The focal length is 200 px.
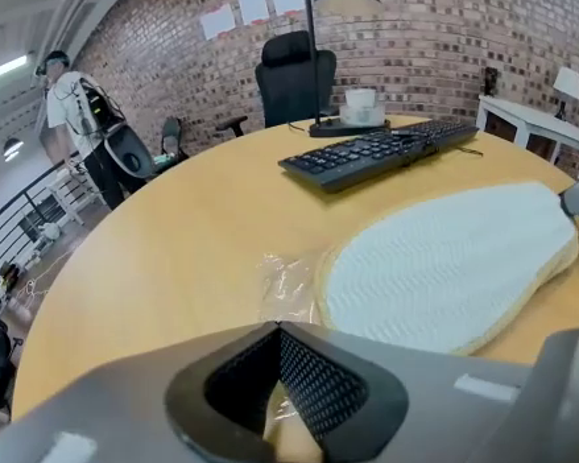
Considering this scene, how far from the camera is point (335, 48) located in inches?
42.40

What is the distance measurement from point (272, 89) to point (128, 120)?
8.136 ft

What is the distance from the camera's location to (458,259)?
131 mm

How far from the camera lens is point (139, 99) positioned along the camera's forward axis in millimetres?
1811

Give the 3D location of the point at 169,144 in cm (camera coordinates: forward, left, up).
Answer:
(202.2, 142.7, 104.7)

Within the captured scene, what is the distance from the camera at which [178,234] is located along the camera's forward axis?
0.27m

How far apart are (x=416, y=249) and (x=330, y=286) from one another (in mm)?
77

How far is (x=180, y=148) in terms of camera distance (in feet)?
6.21

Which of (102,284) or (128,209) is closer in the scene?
(102,284)

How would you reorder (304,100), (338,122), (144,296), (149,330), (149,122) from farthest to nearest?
(149,122), (304,100), (338,122), (144,296), (149,330)

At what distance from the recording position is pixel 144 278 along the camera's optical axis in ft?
0.69

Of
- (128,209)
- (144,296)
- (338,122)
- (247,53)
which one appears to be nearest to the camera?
(144,296)

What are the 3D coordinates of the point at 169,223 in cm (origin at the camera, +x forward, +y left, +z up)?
(29.4, 19.7, 1.3)

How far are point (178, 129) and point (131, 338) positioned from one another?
229.1 cm

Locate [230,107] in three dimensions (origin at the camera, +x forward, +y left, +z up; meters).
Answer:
(1.639, 0.548, 1.174)

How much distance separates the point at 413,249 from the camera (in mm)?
146

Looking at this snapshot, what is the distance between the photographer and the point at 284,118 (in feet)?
3.89

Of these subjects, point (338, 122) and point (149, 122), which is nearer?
point (338, 122)

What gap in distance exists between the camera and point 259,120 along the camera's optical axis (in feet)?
5.44

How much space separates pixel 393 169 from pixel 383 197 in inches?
3.31

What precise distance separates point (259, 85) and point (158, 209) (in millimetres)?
1231

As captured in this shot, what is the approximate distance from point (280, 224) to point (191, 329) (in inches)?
5.84

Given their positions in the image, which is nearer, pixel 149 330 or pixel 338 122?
pixel 149 330
